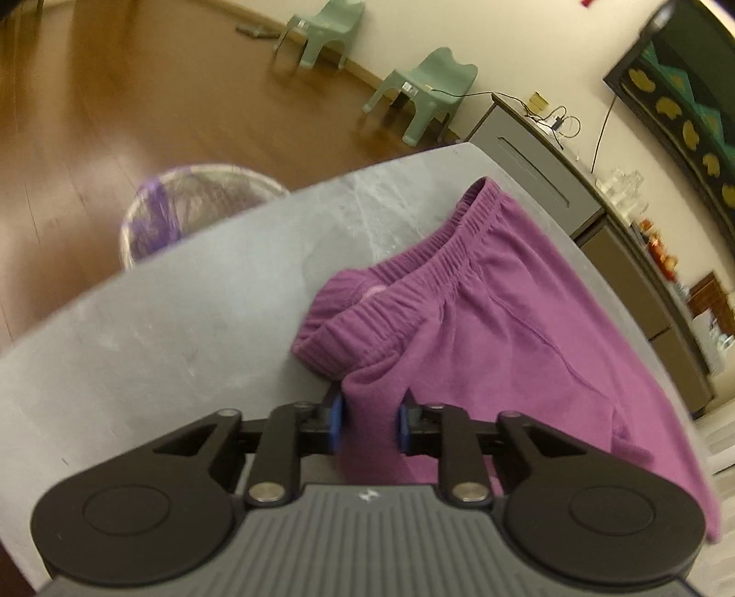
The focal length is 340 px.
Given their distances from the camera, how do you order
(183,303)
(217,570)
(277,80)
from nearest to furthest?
1. (217,570)
2. (183,303)
3. (277,80)

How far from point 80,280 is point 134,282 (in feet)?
2.093

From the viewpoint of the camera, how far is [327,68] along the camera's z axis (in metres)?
1.833

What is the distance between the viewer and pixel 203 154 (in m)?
0.924

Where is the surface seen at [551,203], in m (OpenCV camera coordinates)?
(0.721, -0.439, 1.191)

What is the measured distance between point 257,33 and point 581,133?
88.33 inches

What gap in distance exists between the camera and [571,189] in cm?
112.1

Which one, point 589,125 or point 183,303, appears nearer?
point 183,303

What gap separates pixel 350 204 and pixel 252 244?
0.113 meters

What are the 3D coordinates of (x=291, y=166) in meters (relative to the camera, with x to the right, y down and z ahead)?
(-0.276, -0.502, 1.074)

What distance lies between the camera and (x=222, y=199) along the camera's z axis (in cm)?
46.6

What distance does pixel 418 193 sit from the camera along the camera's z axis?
0.367 m

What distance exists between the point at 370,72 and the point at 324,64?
0.442 metres

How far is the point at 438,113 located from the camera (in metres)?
1.418

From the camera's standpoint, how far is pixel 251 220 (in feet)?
0.767

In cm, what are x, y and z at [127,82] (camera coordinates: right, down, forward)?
(-111.4, -105.1, 98.4)

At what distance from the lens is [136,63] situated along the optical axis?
110.4 cm

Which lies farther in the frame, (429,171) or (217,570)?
(429,171)

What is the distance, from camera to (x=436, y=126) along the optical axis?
1.601 m

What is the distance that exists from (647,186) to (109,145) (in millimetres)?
2151

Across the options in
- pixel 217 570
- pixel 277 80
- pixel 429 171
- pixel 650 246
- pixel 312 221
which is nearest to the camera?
pixel 217 570

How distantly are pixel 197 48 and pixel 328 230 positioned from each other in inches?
87.15

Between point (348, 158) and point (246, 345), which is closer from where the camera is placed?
point (246, 345)
